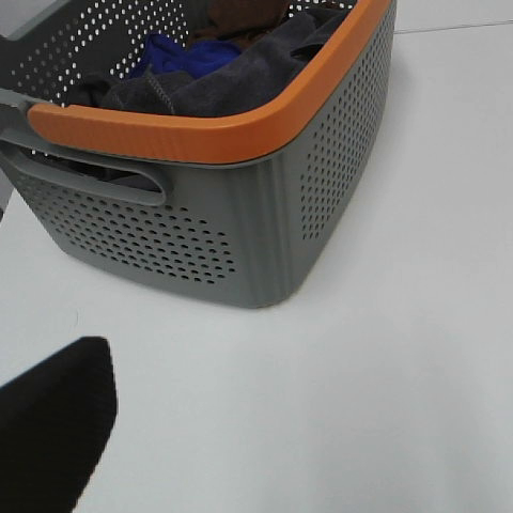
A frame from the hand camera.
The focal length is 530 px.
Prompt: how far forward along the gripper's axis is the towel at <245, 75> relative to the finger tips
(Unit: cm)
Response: about 42.7cm

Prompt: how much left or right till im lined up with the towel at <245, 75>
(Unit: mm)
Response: left 68mm

